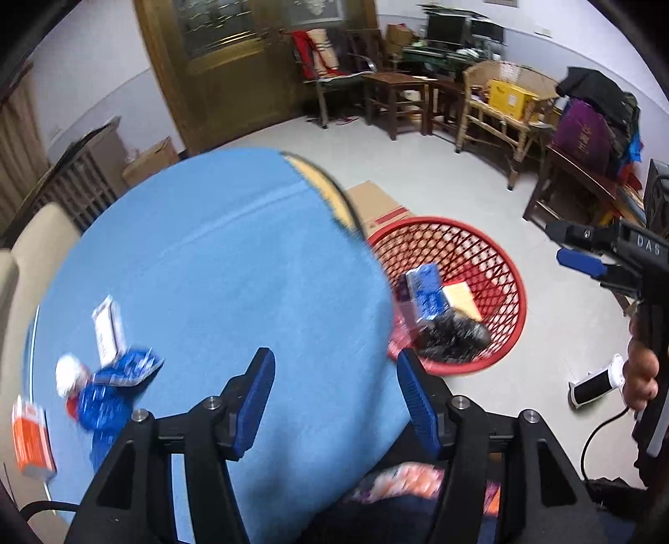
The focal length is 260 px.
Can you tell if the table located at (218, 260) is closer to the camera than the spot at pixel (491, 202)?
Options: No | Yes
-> Yes
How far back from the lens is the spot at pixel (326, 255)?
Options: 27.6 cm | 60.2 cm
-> 27.6 cm
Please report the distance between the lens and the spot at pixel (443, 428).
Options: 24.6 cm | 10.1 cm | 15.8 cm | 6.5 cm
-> 6.5 cm
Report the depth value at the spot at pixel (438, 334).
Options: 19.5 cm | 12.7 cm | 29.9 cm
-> 29.9 cm
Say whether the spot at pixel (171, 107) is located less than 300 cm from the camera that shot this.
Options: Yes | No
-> Yes
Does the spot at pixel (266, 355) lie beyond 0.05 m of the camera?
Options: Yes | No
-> Yes
